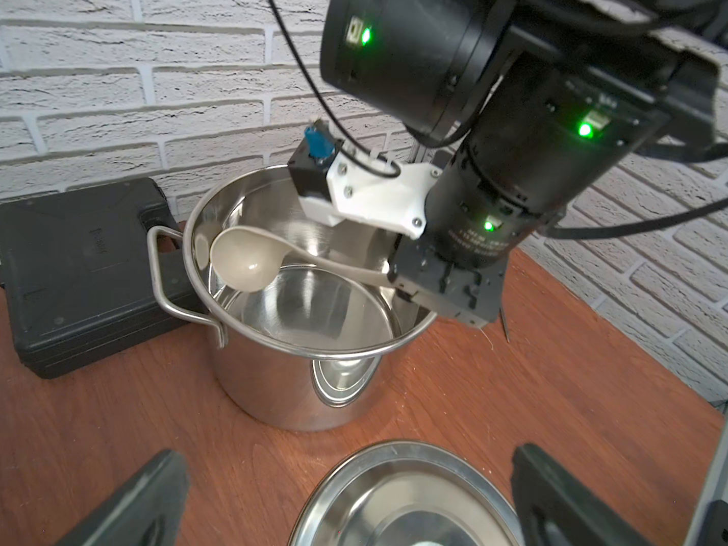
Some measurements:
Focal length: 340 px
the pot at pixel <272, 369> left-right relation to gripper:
left
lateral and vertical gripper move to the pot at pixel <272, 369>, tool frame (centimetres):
6.8 left and 12.2 down
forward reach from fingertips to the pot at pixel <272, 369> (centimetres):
16.3
